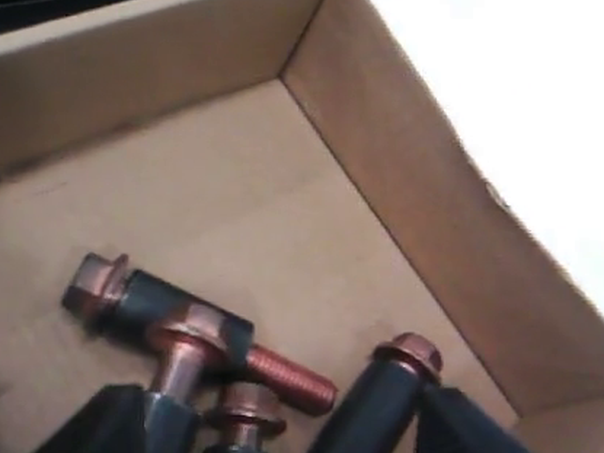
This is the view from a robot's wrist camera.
> From this vantage point, how far off is the cardboard box seen at <450, 261>?
~8.3 inches
> Given the surface at <281, 427> and the surface at <502, 382>, return the one closer to the camera.
The surface at <281, 427>
> Compute the depth of the surface at <0, 436> in camera coordinates.
~6.1 inches
